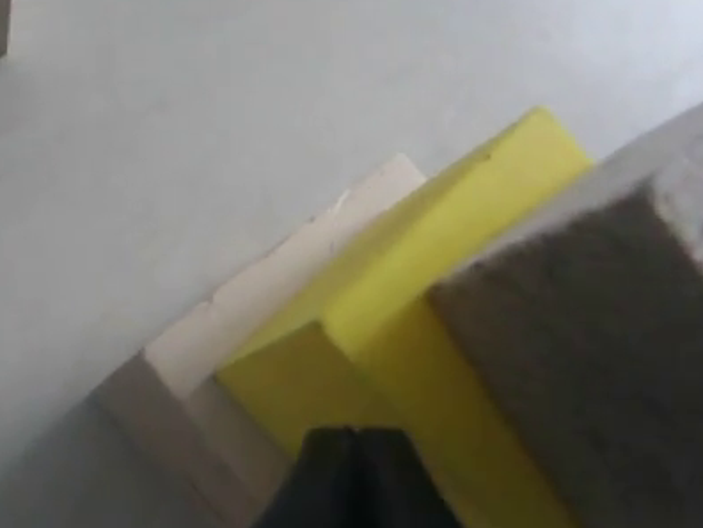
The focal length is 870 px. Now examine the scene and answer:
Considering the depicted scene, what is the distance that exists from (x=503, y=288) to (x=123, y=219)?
169mm

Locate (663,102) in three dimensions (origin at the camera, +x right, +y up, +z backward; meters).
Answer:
(0.127, 0.066, -0.356)

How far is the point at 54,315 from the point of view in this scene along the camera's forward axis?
0.245 metres

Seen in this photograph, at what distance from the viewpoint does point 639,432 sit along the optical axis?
109 mm

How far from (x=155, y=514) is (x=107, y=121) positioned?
0.380 ft

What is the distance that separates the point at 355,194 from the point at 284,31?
0.387 ft

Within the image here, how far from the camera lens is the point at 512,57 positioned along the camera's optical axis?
33.2 cm

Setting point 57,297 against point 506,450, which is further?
point 57,297

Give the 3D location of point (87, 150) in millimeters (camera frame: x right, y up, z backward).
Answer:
(-78, 34, -260)

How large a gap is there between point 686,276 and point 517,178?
0.188 ft

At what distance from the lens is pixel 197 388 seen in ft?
0.570

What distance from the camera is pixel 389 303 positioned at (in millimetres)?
129

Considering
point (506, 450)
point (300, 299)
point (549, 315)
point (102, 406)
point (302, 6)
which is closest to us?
point (549, 315)

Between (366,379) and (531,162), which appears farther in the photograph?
(531,162)

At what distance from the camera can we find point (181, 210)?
267 millimetres

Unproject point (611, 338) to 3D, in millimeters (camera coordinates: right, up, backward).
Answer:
(31, -9, -104)

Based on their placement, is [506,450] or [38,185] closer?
[506,450]

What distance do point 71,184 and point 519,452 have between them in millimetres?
172

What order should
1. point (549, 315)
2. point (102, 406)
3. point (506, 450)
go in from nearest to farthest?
point (549, 315)
point (506, 450)
point (102, 406)

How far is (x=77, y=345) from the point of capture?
0.804 ft

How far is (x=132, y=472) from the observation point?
0.242 metres

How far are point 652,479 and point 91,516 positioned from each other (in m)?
0.168

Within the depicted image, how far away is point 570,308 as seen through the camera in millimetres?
107
